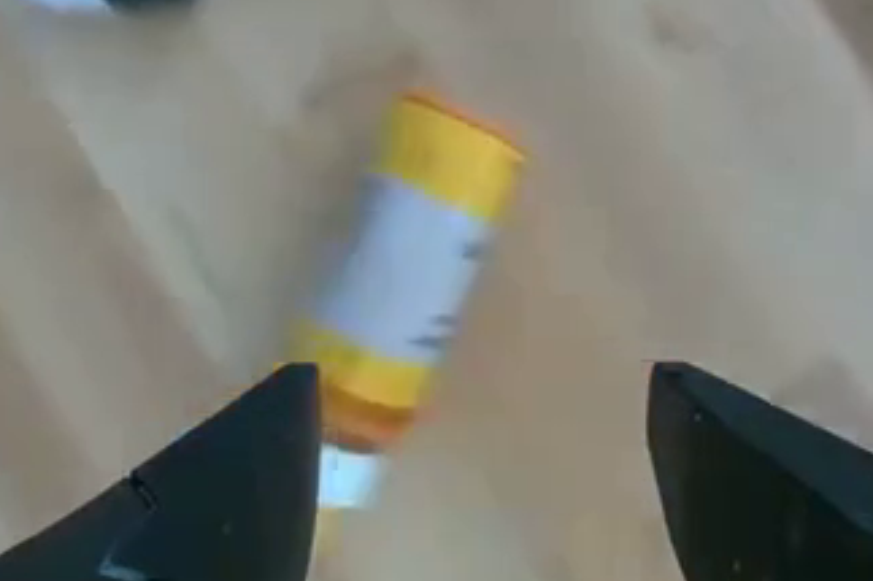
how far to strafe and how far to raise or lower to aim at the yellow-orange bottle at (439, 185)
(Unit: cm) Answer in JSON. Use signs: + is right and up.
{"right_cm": -0.7, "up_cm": 0.5}
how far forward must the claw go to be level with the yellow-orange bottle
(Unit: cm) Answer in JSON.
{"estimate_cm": 8.6}
